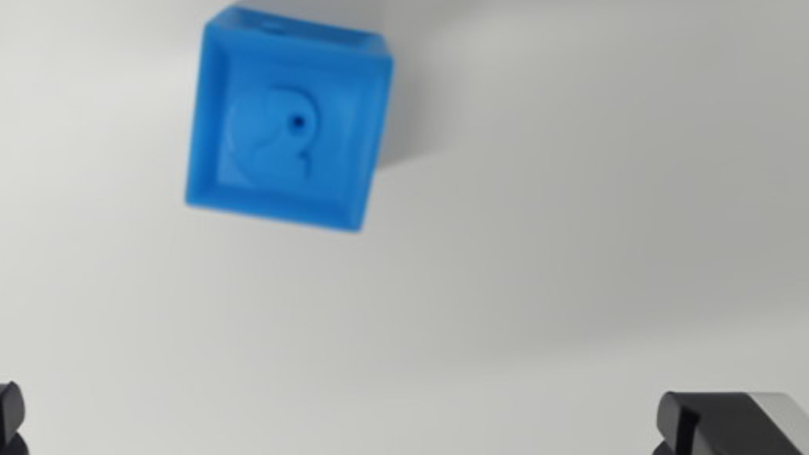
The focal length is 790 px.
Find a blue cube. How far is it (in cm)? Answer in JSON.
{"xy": [290, 102], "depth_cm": 22.7}
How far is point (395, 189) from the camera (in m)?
0.286
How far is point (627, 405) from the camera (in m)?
0.313
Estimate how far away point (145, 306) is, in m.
0.299
